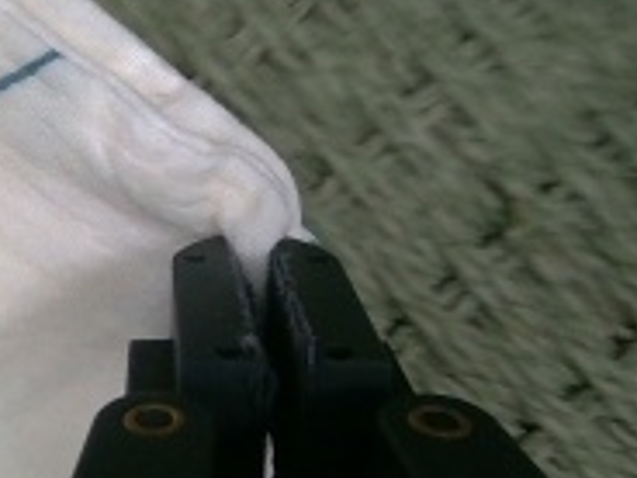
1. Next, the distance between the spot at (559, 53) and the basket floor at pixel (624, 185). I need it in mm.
24 mm
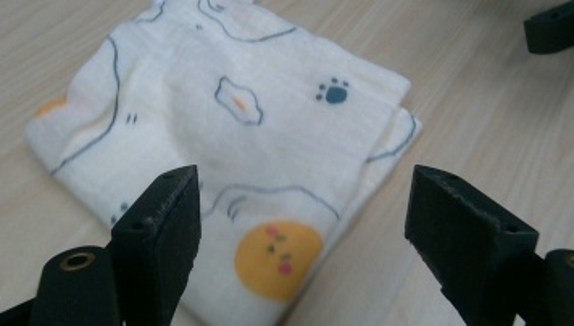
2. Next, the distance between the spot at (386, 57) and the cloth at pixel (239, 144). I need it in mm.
116 mm
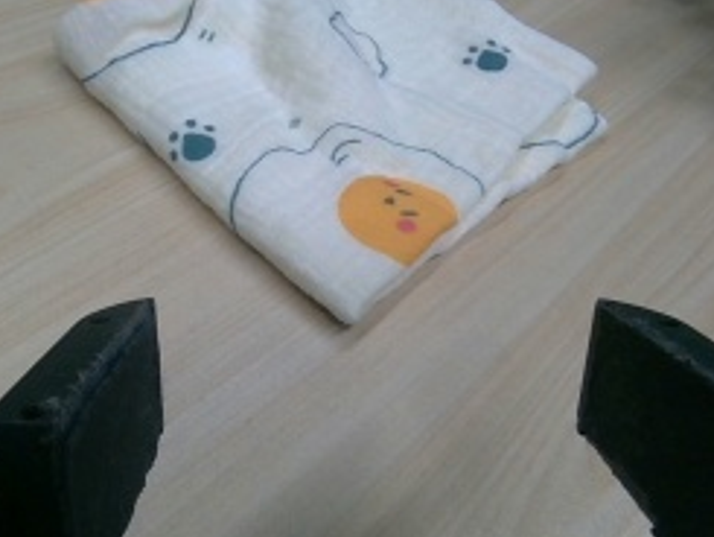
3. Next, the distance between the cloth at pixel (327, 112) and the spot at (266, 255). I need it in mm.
53 mm
